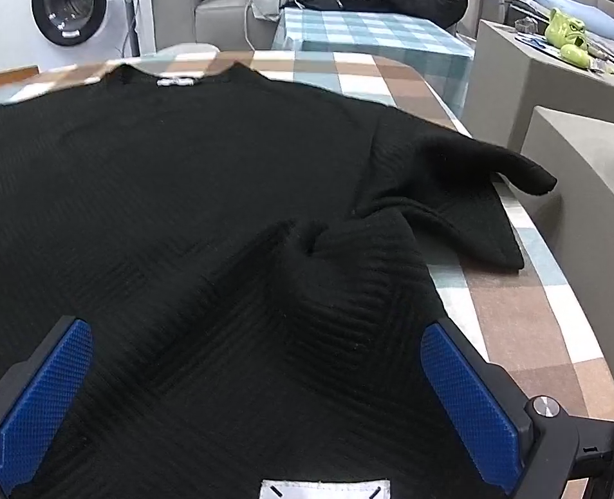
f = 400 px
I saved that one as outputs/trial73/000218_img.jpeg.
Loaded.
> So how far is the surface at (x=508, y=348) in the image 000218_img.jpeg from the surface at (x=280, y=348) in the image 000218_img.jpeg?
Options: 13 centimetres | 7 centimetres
13 centimetres
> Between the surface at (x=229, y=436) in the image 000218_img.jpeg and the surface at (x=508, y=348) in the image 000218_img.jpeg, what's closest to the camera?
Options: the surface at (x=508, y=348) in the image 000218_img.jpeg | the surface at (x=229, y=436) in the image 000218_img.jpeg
the surface at (x=229, y=436) in the image 000218_img.jpeg
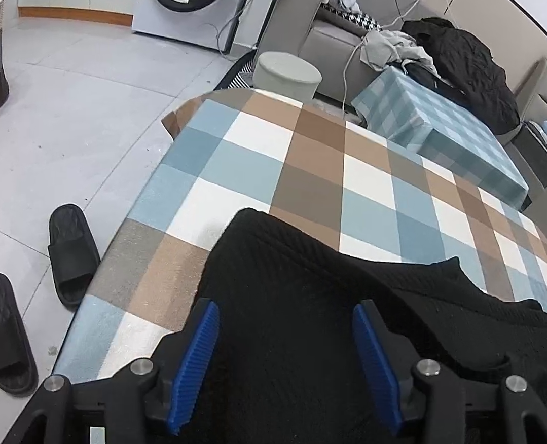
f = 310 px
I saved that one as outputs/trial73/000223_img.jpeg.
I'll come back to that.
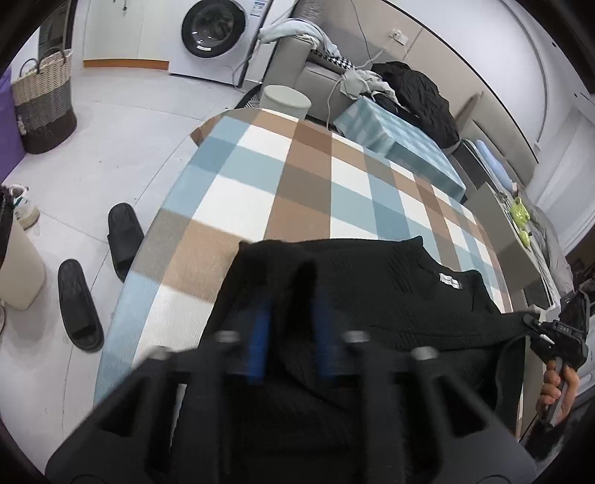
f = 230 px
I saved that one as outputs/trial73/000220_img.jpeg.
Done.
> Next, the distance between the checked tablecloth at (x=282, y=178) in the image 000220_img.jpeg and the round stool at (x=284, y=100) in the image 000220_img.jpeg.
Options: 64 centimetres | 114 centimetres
114 centimetres
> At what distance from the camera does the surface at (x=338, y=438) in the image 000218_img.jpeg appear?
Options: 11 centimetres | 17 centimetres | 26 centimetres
17 centimetres
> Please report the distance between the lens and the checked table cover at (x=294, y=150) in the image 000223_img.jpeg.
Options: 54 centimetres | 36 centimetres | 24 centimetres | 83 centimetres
36 centimetres
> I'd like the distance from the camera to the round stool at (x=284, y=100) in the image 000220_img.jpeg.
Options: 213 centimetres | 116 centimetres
116 centimetres
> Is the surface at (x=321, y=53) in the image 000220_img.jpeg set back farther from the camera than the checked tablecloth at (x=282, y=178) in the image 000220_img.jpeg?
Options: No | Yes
Yes
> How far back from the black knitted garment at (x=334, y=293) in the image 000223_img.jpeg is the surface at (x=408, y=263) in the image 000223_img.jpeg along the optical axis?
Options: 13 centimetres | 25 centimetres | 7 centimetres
7 centimetres
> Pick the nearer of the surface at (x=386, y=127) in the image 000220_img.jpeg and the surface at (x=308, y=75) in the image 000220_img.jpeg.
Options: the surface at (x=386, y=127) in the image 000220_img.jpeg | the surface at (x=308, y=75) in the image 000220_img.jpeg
the surface at (x=386, y=127) in the image 000220_img.jpeg
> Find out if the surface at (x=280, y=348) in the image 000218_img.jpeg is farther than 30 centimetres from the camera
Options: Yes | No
No
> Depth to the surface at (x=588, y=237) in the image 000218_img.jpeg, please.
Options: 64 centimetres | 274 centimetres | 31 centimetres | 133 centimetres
31 centimetres
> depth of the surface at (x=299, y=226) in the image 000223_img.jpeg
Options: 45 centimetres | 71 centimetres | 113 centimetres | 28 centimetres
28 centimetres
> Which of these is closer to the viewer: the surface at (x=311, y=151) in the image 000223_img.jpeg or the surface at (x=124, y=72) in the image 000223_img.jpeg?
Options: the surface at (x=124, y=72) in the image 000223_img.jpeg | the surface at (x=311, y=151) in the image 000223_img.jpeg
the surface at (x=311, y=151) in the image 000223_img.jpeg
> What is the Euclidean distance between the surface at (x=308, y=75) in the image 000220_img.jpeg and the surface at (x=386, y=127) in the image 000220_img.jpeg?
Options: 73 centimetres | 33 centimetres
73 centimetres
